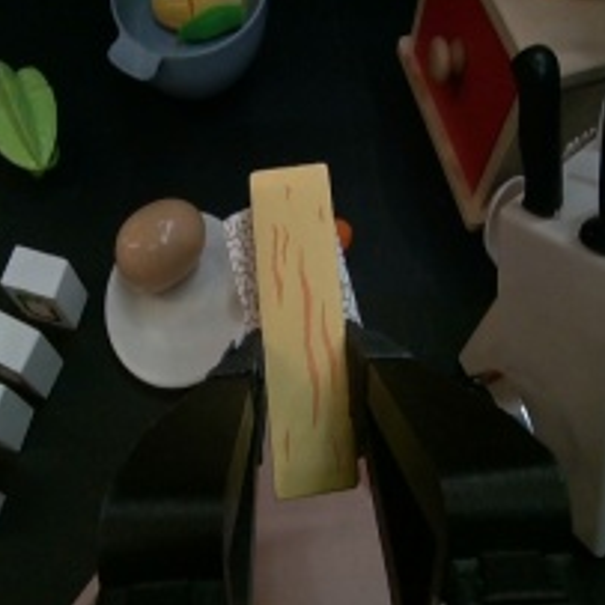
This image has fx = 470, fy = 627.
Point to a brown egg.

(162,239)

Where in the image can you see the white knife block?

(585,335)

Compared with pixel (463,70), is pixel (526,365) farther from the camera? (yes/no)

No.

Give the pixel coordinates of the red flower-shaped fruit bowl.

No red flower-shaped fruit bowl in this image.

